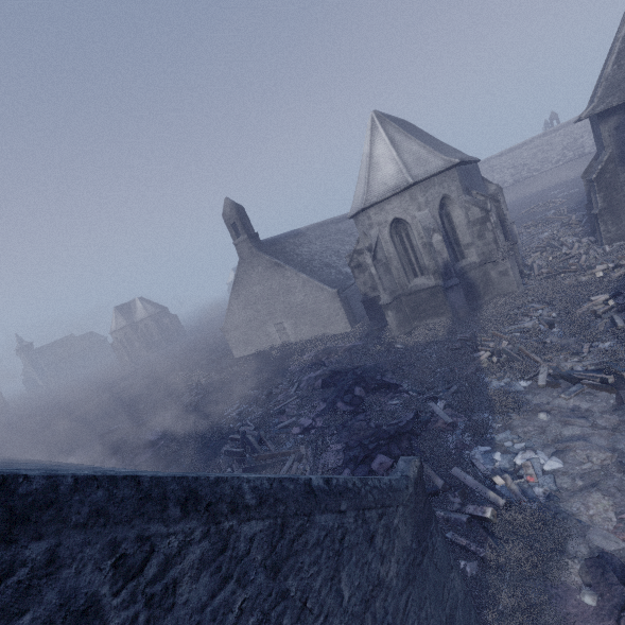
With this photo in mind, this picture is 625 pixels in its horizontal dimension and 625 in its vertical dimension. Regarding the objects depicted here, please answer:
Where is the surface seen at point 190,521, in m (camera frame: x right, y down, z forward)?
(-0.83, 1.43, 2.28)

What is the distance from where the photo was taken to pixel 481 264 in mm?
18420

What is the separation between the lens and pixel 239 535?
2.52 meters

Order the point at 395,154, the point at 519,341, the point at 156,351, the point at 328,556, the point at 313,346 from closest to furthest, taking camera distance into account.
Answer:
the point at 328,556 < the point at 519,341 < the point at 395,154 < the point at 313,346 < the point at 156,351

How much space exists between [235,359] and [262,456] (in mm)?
21417

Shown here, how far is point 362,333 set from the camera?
75.6 feet

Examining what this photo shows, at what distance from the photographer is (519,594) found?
5.45m

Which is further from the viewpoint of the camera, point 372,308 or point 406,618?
point 372,308

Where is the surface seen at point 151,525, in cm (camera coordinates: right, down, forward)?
(-101, 134, 210)

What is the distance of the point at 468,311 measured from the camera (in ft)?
56.3

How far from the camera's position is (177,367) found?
42.1 metres

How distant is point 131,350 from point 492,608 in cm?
7740

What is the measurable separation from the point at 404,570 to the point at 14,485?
4.12 meters

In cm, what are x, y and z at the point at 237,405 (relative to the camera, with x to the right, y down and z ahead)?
(-438, 542, 1955)

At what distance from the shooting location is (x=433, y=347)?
1613cm

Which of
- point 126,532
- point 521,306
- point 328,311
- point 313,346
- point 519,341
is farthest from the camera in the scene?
point 328,311

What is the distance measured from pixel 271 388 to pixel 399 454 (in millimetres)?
11906

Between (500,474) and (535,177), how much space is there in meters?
67.9

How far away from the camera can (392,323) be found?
761 inches

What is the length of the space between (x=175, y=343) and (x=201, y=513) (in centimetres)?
7683

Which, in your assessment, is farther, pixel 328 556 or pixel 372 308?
pixel 372 308

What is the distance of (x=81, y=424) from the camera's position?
110 ft

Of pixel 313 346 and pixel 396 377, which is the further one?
pixel 313 346
